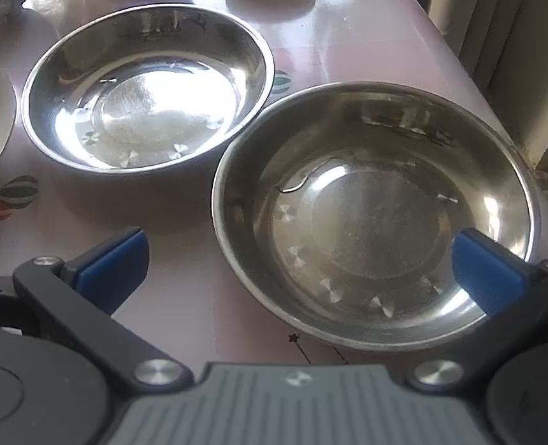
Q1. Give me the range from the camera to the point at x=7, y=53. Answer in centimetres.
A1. 45.0 cm

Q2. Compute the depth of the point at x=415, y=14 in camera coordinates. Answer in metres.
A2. 0.506 m

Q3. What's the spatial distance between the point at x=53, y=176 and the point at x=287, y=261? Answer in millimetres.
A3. 197 mm

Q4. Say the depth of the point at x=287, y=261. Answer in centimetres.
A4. 30.1 cm

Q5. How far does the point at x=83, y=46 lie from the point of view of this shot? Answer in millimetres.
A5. 378 mm

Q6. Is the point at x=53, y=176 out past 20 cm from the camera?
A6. yes

